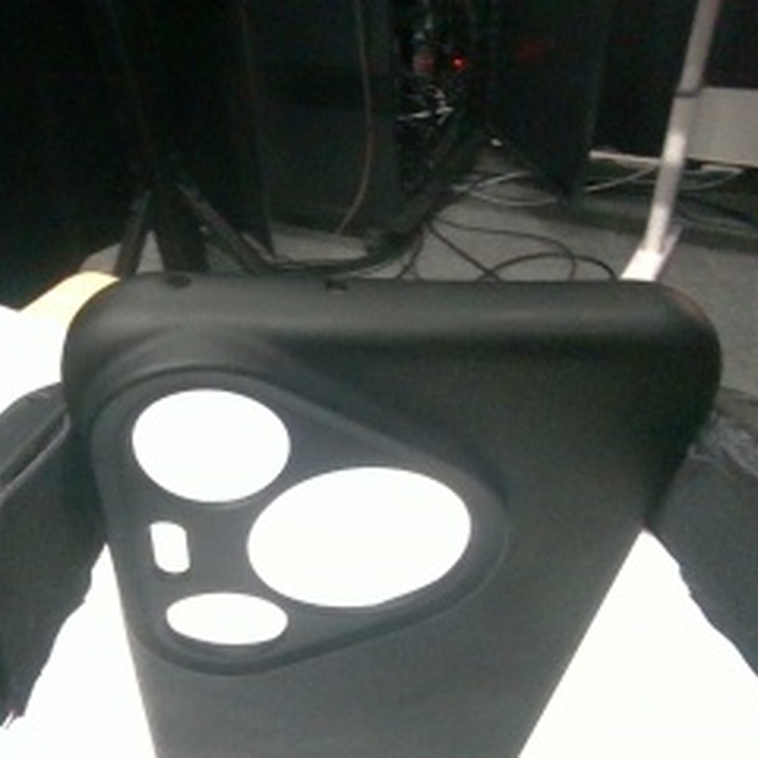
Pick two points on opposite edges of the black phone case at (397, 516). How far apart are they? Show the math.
Physical span ≈ 6.8 cm
Endpoints: (105, 516), (645, 516)
Span in pixels = 645 − 105 = 540 px
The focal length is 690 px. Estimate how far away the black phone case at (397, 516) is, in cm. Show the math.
Depth = focal length × physical span / span in pixels = 690 × 6.8 / 540 = 8.7 cm
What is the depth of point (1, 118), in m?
1.243
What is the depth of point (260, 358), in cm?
7.4
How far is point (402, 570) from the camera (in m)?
0.090
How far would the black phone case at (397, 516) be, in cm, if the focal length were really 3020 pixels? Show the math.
Depth = focal length × physical span / span in pixels = 3020 × 6.8 / 540 = 38.0 cm
